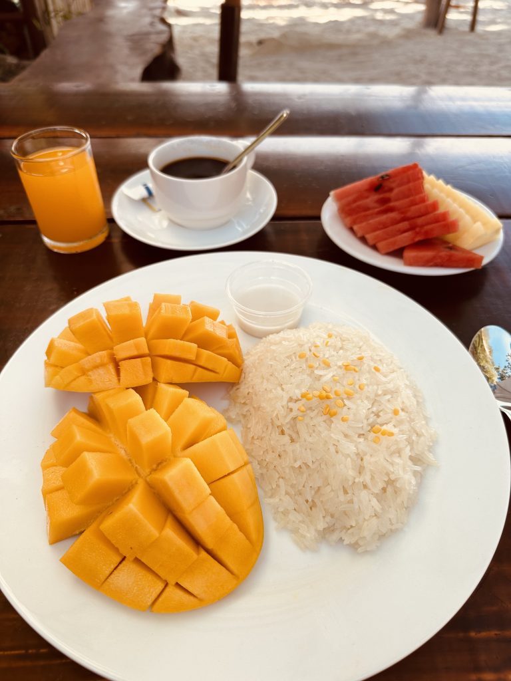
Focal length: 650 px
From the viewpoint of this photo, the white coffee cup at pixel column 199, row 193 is 510 mm away.
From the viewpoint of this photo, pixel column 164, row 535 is 344 mm away.
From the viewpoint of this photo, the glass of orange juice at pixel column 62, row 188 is 492 mm away.
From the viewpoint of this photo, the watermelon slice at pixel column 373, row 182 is 545 mm away.
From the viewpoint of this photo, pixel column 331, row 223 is 533 mm away.
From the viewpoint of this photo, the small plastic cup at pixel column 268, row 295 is 496 mm away.
